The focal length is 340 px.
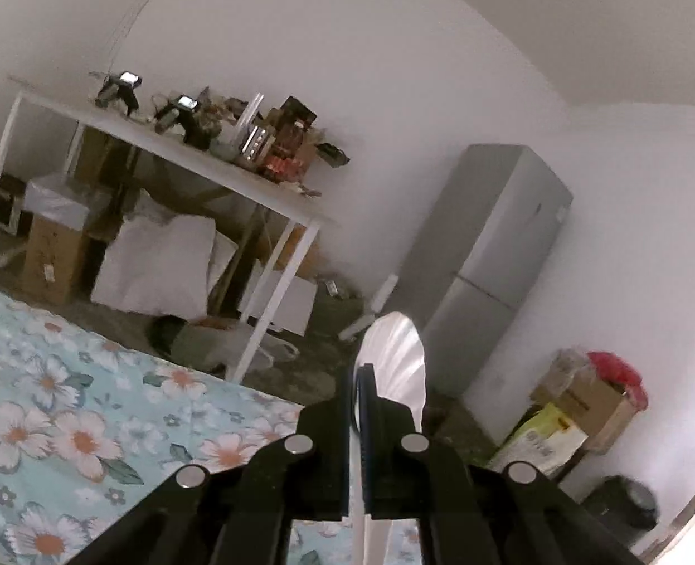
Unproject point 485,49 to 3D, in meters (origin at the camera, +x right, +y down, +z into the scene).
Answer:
(1.056, -1.817, 2.064)

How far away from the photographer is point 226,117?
153.0 cm

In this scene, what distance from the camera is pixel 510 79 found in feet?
7.136

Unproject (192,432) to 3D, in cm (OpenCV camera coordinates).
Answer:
(-15.4, 14.7, 29.3)

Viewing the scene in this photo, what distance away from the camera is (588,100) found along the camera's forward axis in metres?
2.154

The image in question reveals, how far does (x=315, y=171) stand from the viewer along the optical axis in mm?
2063

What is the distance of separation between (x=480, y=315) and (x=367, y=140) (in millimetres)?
1313

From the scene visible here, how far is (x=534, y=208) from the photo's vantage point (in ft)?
6.047

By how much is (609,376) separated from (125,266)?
2115 millimetres

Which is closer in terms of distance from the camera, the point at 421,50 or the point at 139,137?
the point at 139,137

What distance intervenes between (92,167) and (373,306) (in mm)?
1878

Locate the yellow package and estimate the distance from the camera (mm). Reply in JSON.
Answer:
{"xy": [542, 437], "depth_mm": 1202}

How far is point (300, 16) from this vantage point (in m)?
1.724

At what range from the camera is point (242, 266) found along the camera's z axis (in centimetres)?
174.7

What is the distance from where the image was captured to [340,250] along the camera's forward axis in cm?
225.6

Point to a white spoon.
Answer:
(394, 361)

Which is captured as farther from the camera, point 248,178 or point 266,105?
point 266,105

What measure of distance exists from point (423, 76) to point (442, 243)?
1.186 meters

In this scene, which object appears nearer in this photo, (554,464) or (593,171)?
(554,464)
